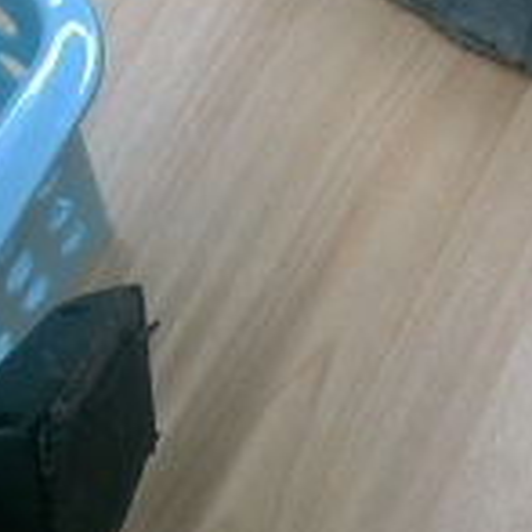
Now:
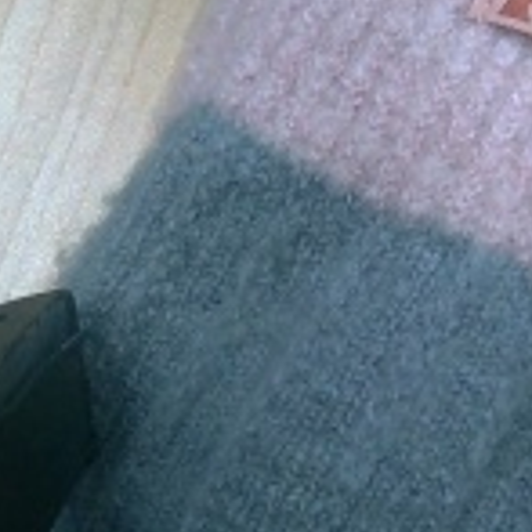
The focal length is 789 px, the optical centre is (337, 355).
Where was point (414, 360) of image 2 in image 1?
out of view
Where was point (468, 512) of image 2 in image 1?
out of view
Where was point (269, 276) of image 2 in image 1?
out of view
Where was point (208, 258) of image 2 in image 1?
out of view
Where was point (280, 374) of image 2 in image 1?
out of view
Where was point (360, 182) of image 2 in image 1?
out of view
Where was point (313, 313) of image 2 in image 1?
out of view
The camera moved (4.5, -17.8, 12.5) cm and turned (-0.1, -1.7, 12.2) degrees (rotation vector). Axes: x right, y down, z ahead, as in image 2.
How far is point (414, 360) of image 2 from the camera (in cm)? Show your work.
In image 1: out of view, so can't triangulate
Depth ≈ 9.4 cm
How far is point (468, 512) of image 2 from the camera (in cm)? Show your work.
In image 1: out of view, so can't triangulate
Depth ≈ 9.2 cm
